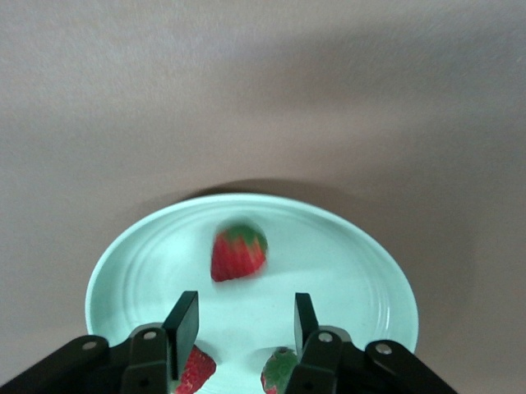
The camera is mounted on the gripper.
The distance from the camera to the pale mint-green plate located at <322, 256> is 19.1 centimeters.
The red strawberry located at <240, 245> lies at roughly 18.6 centimeters from the camera.
The true width of the red strawberry located at <240, 245> is 3.2 centimeters.
